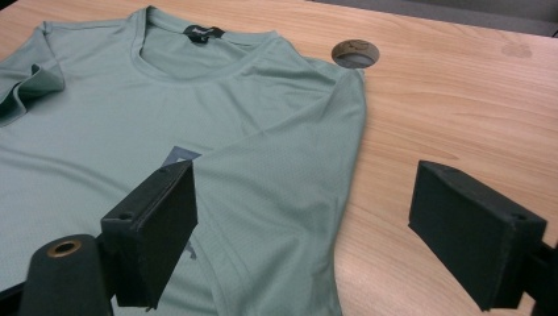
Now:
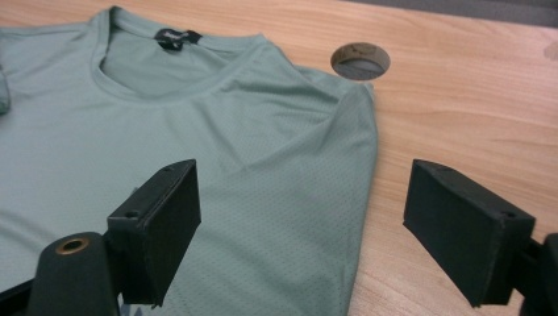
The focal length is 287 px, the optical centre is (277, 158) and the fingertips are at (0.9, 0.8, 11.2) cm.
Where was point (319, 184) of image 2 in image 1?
[320, 143]
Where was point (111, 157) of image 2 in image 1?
[152, 124]
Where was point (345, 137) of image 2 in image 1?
[341, 109]
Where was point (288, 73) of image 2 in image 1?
[297, 61]
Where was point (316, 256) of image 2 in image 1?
[317, 191]
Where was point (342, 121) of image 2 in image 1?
[339, 97]
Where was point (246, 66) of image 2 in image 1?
[262, 56]
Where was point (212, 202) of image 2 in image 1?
[237, 155]
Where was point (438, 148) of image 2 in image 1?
[414, 119]
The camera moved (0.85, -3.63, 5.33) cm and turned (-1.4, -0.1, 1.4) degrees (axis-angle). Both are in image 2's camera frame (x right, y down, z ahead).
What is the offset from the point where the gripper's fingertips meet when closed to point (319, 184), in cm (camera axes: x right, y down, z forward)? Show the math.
In image 1: (320, 143)
Lens distortion: small
Without the rotation = (320, 143) rotated by (1.4, 0.1, -1.4) degrees = (320, 135)
Shift in y = 135 − 184 = -49 px
Pixels from centre = 135 − 158 = -23 px
Depth = (focal length × move down − pixels from centre × move ahead) / shift = (287 × (-3.63) − (-23) × 5.33) / (-49) = (-1041.81 − (-122.59)) / (-49) = -919.22 / (-49) = 18.8 cm
Right of the camera = (x − centre x) × depth / focal length = (319 − 277) × 18.8 / 287 = 2.8 cm
Down from the camera = (y − centre y) × depth / focal length = (184 − 158) × 18.8 / 287 = 1.7 cm
From the fingertips = (right, down, depth) − fingertips = (2.8, 1.7, 18.8) − (0.9, 0.8, 11.2) = (1.9, 0.9, 7.6) cm
Between the fingers? no
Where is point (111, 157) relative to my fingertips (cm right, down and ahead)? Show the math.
In image 1: (152, 124)
Lens distortion: small
Without the rotation = (152, 124) rotated by (1.4, 0.1, -1.4) degrees = (151, 120)
Shift in x = 151 − 111 = 40 px
Pixels from centre = 151 − 277 = -126 px
Depth = (focal length × move right − pixels from centre × move ahead) / shift = (287 × 0.85 − (-126) × 5.33) / 40 = (243.95 − (-671.58)) / 40 = 915.53 / 40 = 22.9 cm
Right of the camera ≈ -13.4 cm
Down from the camera ≈ -0.1 cm
From the fingertips = (right, down, depth) − fingertips = (-13.4, -0.1, 22.9) − (0.9, 0.8, 11.2) = (-14.3, -0.9, 11.7) cm
Between the fingers? no
